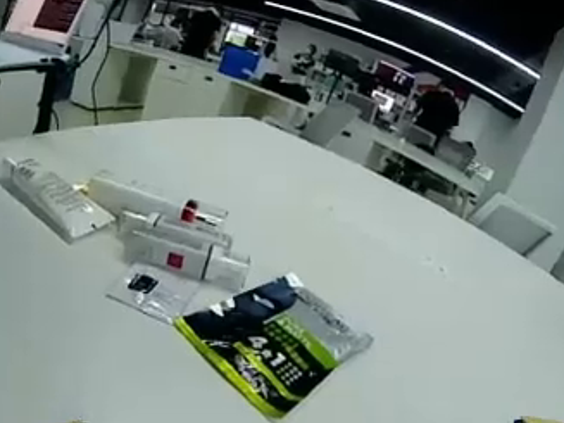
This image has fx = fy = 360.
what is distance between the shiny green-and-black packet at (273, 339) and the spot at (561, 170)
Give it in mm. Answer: The actual distance between the shiny green-and-black packet at (273, 339) and the spot at (561, 170) is close to 2929 mm.
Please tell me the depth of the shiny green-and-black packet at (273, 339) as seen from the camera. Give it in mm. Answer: The camera sees the shiny green-and-black packet at (273, 339) at a depth of 293 mm.
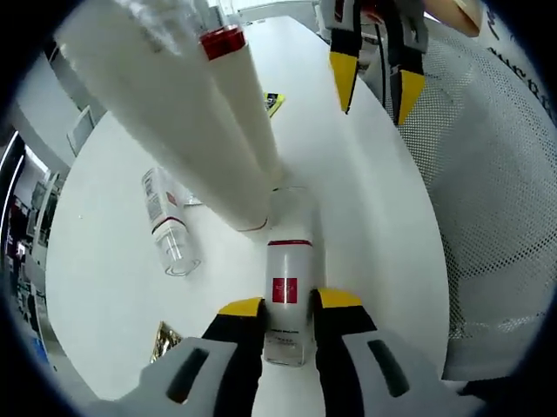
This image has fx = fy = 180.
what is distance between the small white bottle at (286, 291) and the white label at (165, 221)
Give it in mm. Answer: The actual distance between the small white bottle at (286, 291) and the white label at (165, 221) is close to 113 mm.
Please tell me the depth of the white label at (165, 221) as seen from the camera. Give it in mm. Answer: The camera sees the white label at (165, 221) at a depth of 133 mm.
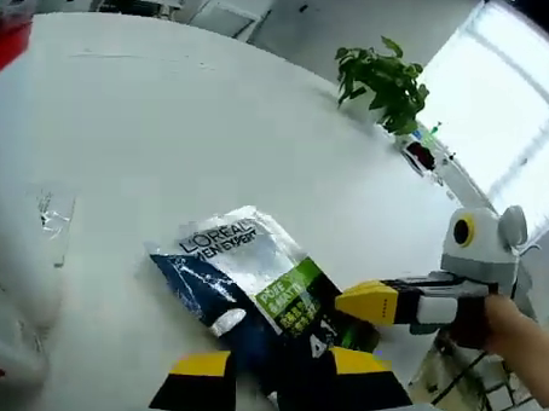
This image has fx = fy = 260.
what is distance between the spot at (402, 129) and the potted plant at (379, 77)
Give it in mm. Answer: The actual distance between the spot at (402, 129) and the potted plant at (379, 77) is close to 232 mm.
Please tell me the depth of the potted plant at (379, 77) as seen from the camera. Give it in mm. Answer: The camera sees the potted plant at (379, 77) at a depth of 685 mm.
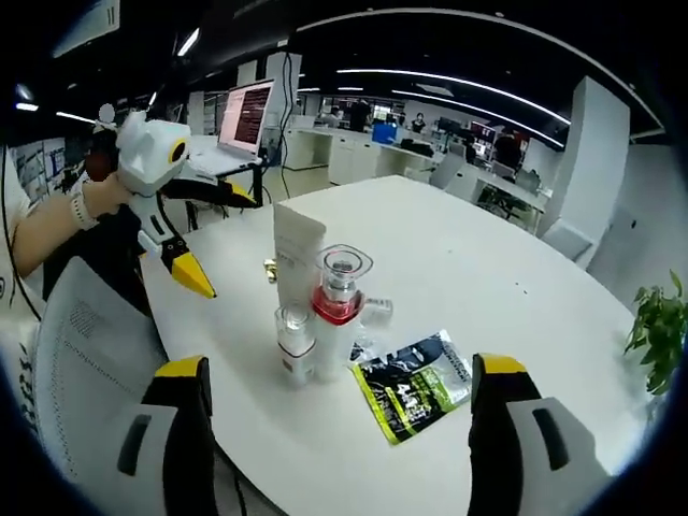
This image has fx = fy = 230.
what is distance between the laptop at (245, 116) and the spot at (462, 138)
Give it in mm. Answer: The actual distance between the laptop at (245, 116) and the spot at (462, 138) is close to 4806 mm.
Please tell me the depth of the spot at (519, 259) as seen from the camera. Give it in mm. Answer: The camera sees the spot at (519, 259) at a depth of 554 mm.
